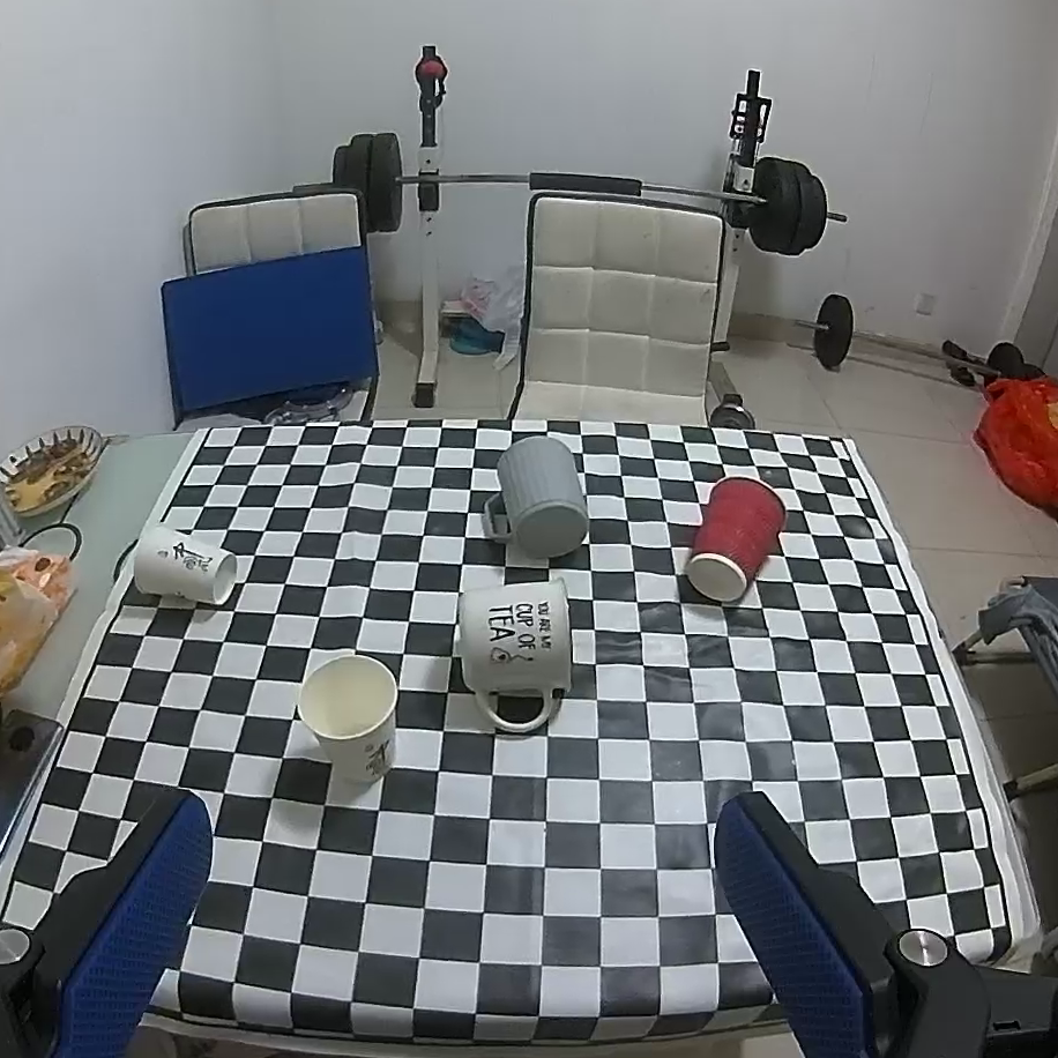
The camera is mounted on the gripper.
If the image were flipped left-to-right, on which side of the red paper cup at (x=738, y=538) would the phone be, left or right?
Right.
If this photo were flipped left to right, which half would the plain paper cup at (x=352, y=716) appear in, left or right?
Right.
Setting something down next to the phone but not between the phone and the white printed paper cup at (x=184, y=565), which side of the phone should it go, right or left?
Left.
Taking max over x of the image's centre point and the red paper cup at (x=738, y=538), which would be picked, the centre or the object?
The object.
